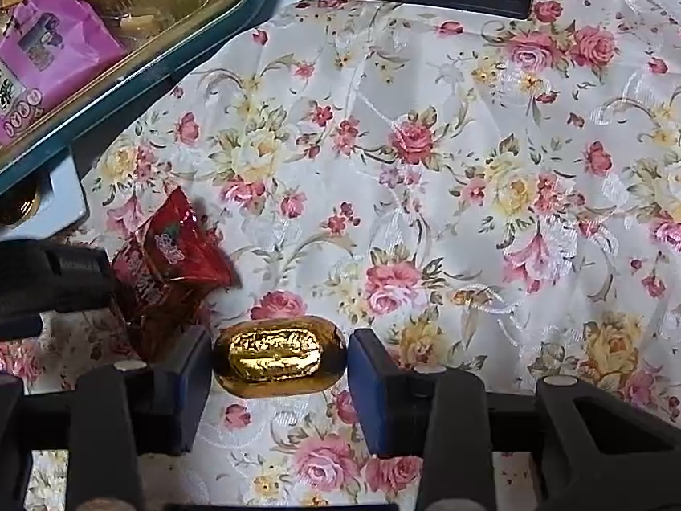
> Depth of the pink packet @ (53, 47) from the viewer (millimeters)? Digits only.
351
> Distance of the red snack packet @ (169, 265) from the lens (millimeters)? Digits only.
306
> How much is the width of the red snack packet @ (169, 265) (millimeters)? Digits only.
65
